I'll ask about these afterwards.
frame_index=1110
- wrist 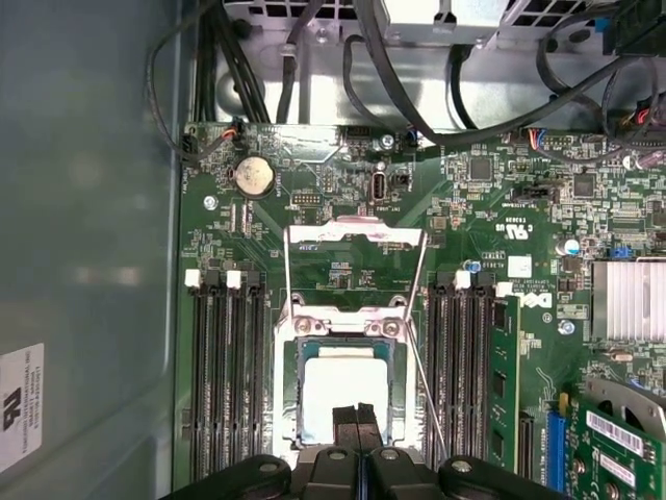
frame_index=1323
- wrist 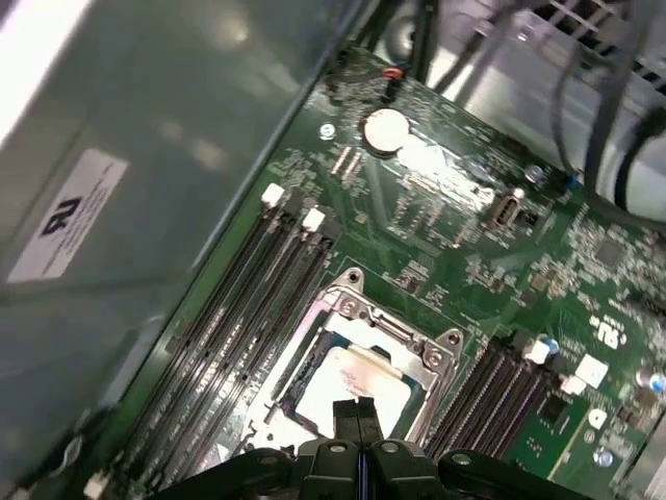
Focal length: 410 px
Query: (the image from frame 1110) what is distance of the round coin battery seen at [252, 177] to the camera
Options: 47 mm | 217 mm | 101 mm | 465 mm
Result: 217 mm
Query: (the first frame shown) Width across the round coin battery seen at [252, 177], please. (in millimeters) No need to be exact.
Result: 21 mm
